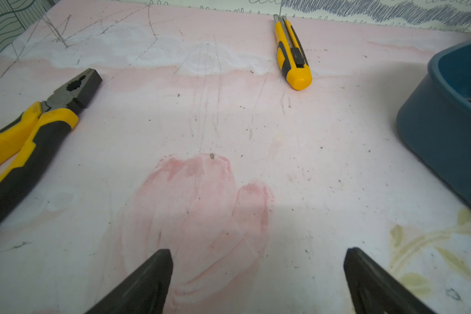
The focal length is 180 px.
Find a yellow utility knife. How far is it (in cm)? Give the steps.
Position in the image: (293, 64)
Edges: (277, 56), (302, 47)
Span in the image = sqrt((302 - 277)^2 + (56 - 47)^2) = 27 px
Actual span ≈ 3.4 cm
Depth = focal length * actual span / span in the image = 180 * 3.4 / 27 = 22.7 cm
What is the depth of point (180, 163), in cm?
16.4
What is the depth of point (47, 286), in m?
0.113
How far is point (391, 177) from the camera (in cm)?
17.3
